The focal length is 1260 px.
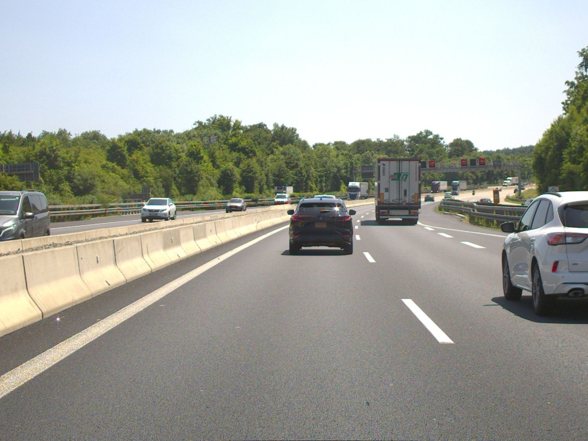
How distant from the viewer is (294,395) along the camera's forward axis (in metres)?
9.94

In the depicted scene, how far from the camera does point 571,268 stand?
1503 cm

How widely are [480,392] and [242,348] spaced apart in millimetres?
3527

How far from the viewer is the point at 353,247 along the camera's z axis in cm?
3472

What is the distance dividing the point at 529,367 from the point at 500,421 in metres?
3.00

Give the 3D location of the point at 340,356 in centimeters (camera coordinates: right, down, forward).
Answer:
(46, 133, 1242)

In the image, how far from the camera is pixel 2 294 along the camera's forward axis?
1413 centimetres

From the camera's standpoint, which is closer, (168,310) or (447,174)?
(168,310)

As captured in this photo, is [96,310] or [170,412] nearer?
[170,412]

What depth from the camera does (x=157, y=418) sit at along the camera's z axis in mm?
8812

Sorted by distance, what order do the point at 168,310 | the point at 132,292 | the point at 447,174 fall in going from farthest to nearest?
the point at 447,174, the point at 132,292, the point at 168,310

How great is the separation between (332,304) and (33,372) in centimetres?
788

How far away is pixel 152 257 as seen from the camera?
26.0 meters

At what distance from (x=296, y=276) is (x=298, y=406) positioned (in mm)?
15665

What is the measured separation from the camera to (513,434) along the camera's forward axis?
8.21 m

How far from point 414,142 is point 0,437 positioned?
67154mm

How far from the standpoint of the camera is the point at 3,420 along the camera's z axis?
873 centimetres

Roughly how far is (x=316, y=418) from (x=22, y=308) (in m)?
6.70

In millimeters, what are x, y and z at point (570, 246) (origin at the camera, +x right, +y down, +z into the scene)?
(3339, 314, 15149)

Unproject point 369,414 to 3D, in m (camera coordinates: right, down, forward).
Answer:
(0.54, 1.38, 8.99)

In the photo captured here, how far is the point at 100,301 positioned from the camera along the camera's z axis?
1863cm

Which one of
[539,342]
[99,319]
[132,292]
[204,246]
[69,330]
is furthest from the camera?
[204,246]
